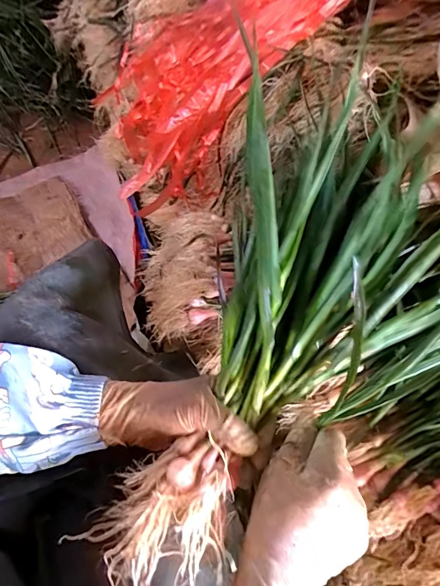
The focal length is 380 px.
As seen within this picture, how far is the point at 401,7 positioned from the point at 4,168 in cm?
98.0

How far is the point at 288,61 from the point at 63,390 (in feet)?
1.51

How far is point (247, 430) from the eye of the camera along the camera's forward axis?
11.14 inches

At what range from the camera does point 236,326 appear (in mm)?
325

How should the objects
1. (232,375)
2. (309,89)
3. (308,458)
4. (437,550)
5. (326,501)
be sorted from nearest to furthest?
1. (326,501)
2. (308,458)
3. (232,375)
4. (437,550)
5. (309,89)

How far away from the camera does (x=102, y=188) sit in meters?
1.08

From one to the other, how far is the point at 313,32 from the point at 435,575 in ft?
1.98

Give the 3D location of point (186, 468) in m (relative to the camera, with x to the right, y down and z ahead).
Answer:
(-0.024, 0.124, 0.265)

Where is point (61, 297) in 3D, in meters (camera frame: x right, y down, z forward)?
(-0.158, 0.004, 0.377)

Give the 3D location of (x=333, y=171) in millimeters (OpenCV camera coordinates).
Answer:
(119, -127, 400)

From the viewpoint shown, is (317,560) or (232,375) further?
(232,375)

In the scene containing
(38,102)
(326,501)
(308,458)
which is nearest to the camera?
(326,501)

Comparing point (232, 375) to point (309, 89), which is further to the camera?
point (309, 89)

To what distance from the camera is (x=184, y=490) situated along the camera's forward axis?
10.18 inches

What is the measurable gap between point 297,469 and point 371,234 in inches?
8.67

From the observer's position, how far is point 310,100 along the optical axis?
0.46 metres

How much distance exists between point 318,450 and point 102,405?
16.7 centimetres

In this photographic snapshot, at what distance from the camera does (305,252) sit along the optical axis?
0.35 metres

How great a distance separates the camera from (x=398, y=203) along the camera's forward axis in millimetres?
373

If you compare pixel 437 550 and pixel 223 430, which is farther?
pixel 437 550

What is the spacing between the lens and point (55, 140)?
3.618ft

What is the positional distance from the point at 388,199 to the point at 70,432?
0.34m

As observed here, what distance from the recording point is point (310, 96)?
18.13 inches
